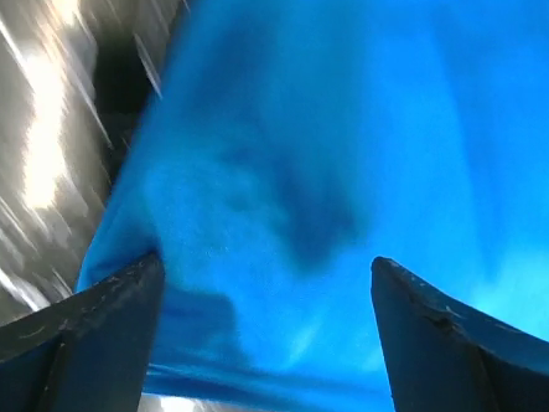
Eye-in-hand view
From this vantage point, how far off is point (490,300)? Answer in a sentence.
It's roughly 7.1 inches from the lens.

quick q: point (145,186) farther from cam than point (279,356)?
No.

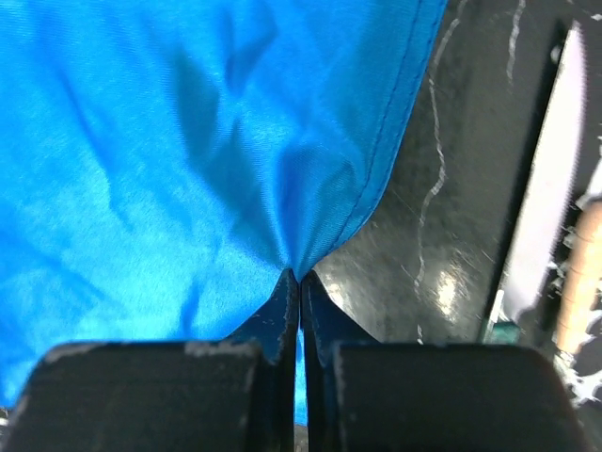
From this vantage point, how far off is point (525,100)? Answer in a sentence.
It's roughly 4.6 inches from the lens.

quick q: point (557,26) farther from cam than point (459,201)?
No.

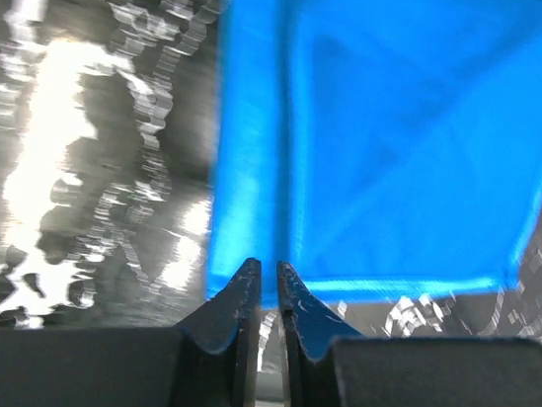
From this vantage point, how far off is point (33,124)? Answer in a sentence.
It's roughly 7.1 inches from the lens.

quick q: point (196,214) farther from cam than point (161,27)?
Yes.

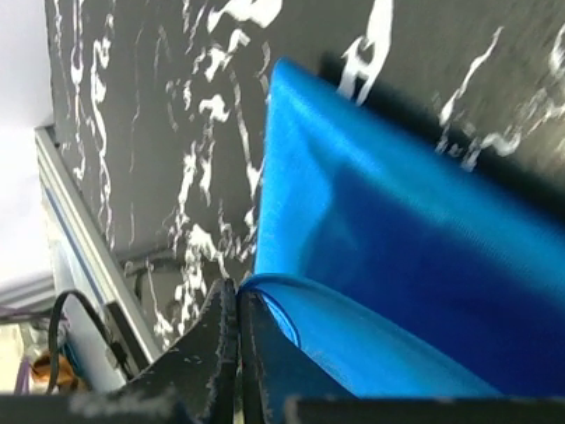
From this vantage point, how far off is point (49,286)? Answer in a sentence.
It's roughly 29.6 inches from the lens.

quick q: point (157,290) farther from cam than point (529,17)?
Yes.

